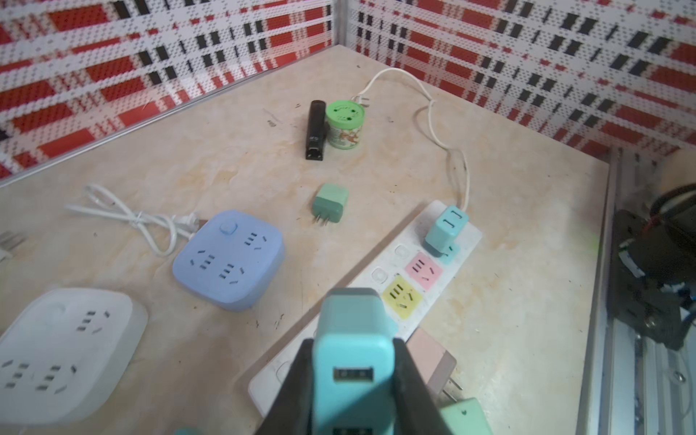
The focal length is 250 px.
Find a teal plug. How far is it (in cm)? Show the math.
Position in the image: (350, 331)
Edge pixels: (312, 361), (394, 361)
Apparent size = 394 - 312 = 82 px
Actual size ≈ 2.5 cm
Depth = focal length × actual size / apparent size = 250 × 2.5 / 82 = 7.6 cm
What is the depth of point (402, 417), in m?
0.066
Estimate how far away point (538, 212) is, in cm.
39.2
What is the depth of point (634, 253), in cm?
31.7
